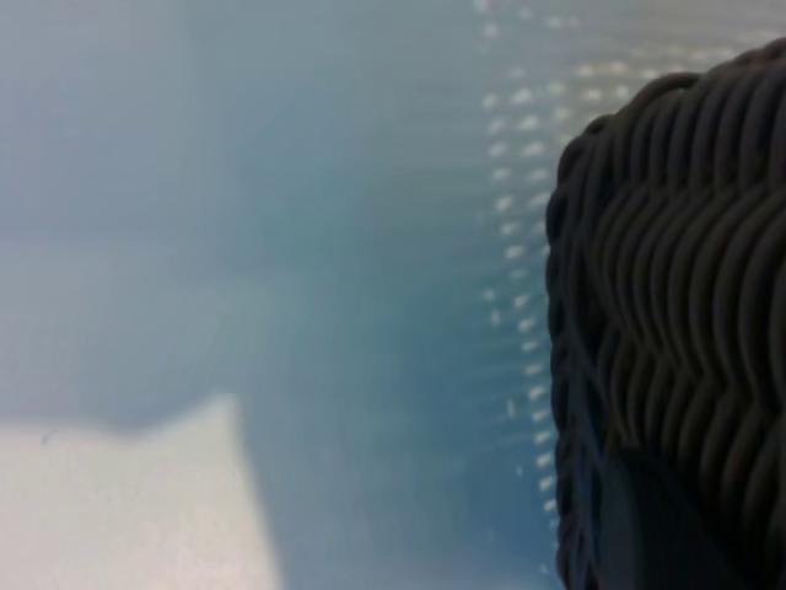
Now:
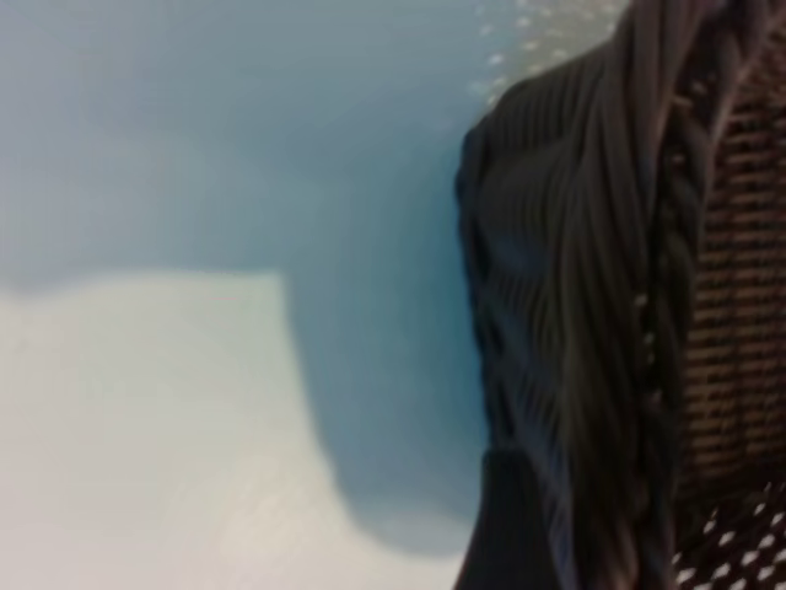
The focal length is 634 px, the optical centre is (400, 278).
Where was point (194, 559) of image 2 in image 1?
out of view
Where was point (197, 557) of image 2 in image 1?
out of view
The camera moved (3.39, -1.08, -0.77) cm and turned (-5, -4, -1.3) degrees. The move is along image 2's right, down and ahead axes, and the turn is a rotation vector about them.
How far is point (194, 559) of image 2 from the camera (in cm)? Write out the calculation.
Same point in image 1: out of view, so can't triangulate
Estimated depth: about 16.1 cm
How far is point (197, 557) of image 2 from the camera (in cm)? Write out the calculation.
Same point in image 1: out of view, so can't triangulate
Estimated depth: about 16.1 cm
